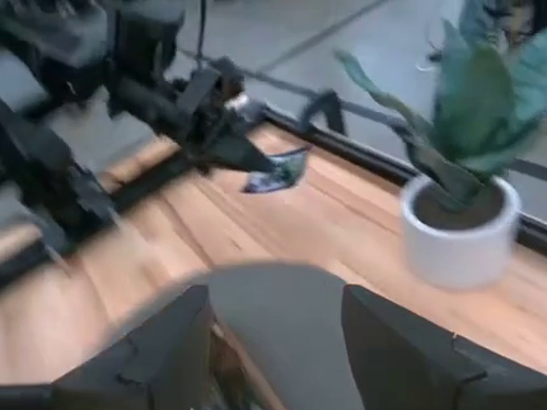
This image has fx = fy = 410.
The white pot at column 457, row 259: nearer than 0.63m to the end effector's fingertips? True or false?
true
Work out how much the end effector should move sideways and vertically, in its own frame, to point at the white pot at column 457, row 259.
right 0.183m, down 0.095m
